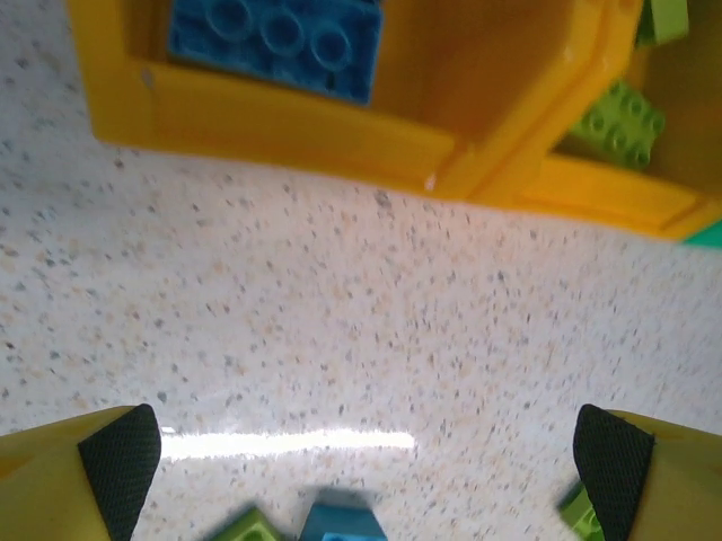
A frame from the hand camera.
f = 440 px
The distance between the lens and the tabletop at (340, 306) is 18.4 cm.
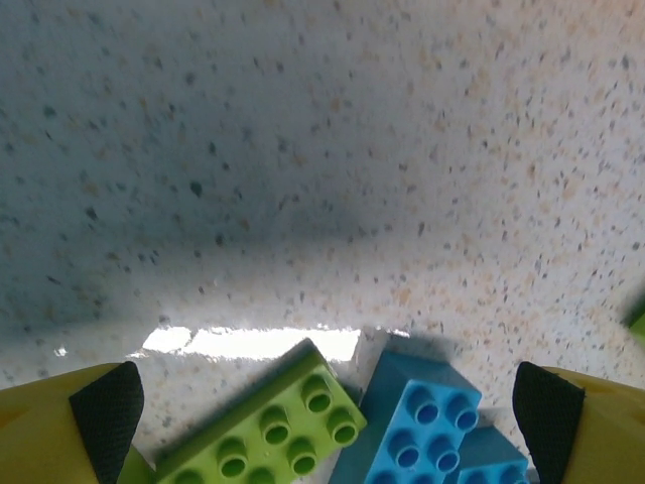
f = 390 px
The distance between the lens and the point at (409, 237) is 13.2 cm.
